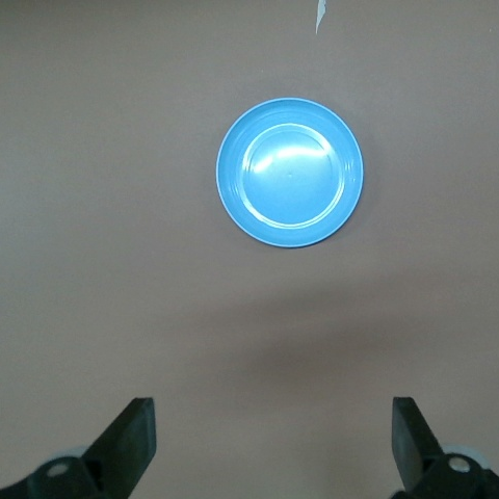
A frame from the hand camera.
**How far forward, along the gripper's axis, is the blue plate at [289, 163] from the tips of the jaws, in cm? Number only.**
40.5

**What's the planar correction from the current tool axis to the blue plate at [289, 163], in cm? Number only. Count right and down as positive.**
-0.6, -15.2

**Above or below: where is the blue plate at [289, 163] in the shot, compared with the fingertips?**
above

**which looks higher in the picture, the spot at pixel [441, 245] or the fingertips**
the spot at pixel [441, 245]

